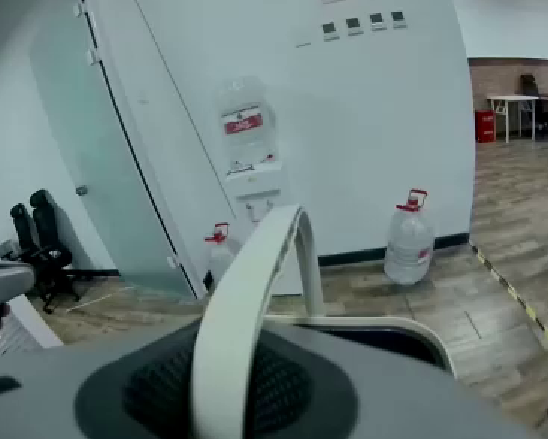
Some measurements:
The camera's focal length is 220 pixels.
What depth would a depth sensor at the camera report for the surface at 378,147 in centimeters? Return JSON.
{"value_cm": 118.7}
Estimate the true distance between the surface at 241,166 and the surface at 197,58. In centimeters, please. Return JSON.
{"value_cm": 68.1}
Please estimate how far the surface at 378,147 lies from the surface at 173,15. In centimeters, please. Return JSON.
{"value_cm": 138.7}
how far away is the surface at 369,87 from the camera in this shot
In centimeters, please. Return JSON.
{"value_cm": 105.1}
